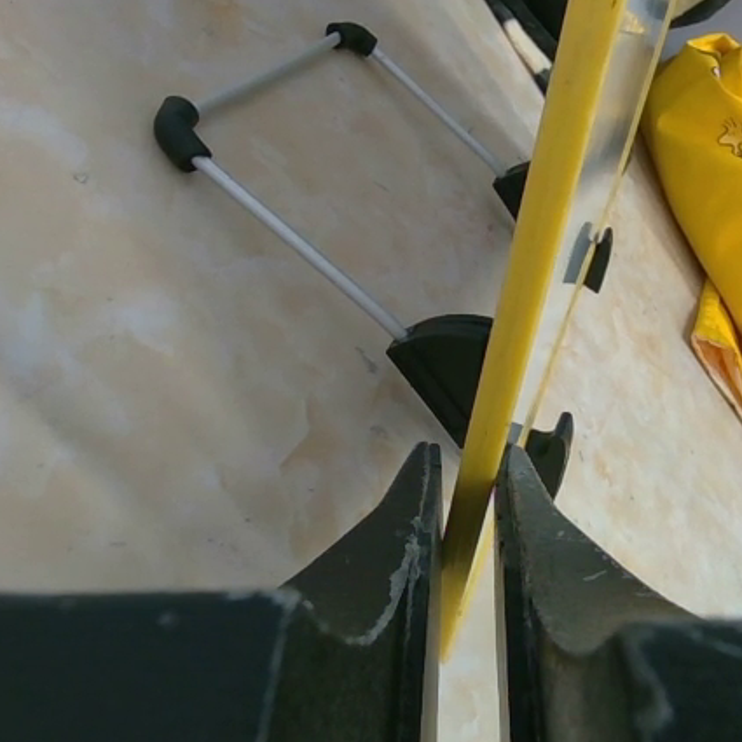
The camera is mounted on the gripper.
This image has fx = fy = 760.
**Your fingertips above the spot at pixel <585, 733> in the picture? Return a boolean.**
True.

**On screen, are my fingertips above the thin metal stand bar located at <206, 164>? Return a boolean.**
False.

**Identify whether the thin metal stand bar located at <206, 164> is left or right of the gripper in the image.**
For the thin metal stand bar located at <206, 164>, it's left.

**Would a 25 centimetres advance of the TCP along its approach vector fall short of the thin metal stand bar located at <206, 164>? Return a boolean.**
false

